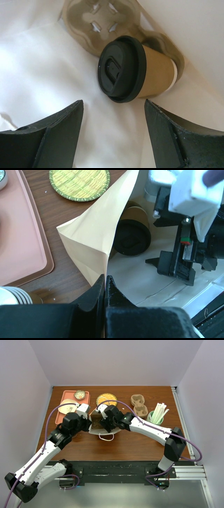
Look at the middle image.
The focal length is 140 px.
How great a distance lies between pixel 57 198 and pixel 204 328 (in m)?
0.555

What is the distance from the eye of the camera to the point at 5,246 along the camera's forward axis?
1.089 ft

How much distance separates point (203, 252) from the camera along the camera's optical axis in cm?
12.5

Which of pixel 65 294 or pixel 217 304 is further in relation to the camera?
pixel 217 304

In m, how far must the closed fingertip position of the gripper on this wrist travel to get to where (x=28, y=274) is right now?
0.243

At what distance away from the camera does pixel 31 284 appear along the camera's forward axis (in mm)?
335

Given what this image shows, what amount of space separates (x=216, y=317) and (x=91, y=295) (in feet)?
1.468

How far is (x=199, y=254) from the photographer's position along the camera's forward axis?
0.417ft

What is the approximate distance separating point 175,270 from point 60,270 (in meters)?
0.301

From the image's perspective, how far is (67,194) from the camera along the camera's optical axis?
1.281 feet

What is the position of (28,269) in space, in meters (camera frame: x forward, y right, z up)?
(0.326, -0.207, -0.034)

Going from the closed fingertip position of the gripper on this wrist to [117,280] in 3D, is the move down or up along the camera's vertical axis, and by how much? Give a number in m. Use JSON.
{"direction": "down", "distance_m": 0.035}

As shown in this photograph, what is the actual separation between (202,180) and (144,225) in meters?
0.191

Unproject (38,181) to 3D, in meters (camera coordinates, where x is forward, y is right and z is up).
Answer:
(0.408, -0.228, 0.223)

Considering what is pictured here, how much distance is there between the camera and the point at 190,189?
80mm

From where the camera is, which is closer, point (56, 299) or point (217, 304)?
point (56, 299)

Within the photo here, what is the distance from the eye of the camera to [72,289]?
34.6 centimetres

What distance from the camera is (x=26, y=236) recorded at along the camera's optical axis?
1.136 ft

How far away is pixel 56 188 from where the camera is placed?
0.386 meters

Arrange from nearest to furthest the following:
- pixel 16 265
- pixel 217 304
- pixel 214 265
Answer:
pixel 214 265 < pixel 16 265 < pixel 217 304

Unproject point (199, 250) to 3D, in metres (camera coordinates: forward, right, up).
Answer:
(0.123, 0.077, 0.004)

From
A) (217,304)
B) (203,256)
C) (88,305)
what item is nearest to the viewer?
(88,305)

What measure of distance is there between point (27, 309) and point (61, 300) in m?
0.337

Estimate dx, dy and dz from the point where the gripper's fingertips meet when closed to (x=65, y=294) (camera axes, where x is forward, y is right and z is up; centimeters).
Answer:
(19.2, -11.4, -7.5)

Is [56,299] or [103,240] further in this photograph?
[56,299]

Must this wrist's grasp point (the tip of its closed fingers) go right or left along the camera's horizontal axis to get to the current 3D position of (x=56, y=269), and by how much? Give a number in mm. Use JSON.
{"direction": "left", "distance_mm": 143}

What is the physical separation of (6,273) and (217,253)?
0.403 metres
